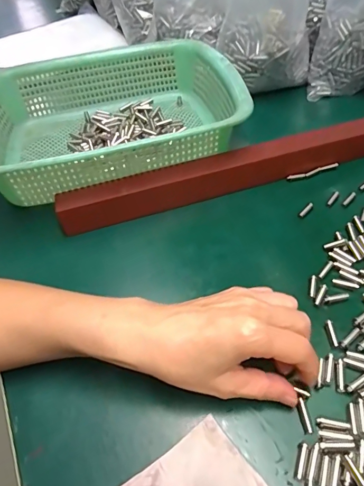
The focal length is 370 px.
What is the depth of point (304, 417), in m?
0.24
